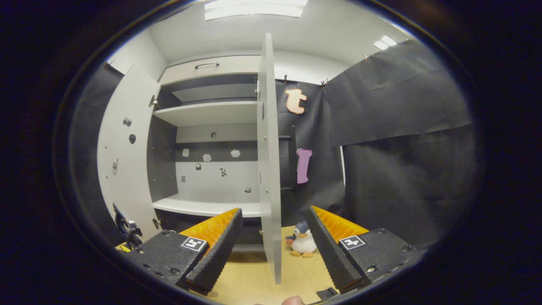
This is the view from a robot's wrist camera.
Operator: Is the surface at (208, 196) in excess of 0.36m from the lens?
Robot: yep
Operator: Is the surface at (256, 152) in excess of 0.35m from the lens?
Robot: yep
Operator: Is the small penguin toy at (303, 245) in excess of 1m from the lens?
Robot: nope
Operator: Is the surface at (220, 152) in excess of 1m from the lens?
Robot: nope
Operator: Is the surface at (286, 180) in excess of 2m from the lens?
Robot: nope
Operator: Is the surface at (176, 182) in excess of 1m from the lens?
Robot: nope
